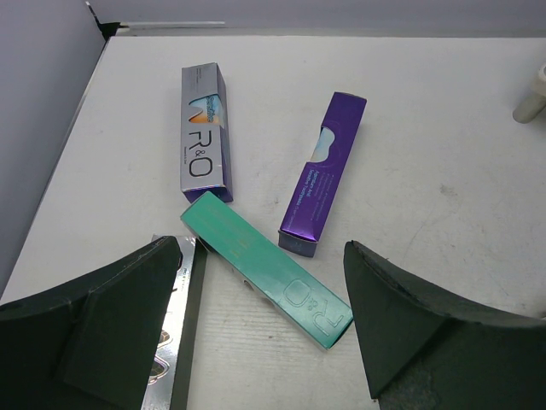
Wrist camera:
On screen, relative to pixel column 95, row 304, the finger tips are higher.
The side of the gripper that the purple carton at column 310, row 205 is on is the right.
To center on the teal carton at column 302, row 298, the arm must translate right.
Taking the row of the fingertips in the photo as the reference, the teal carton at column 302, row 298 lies below it.
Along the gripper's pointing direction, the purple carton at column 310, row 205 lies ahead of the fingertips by 13 cm.
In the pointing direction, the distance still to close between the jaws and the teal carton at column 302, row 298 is 4 cm.
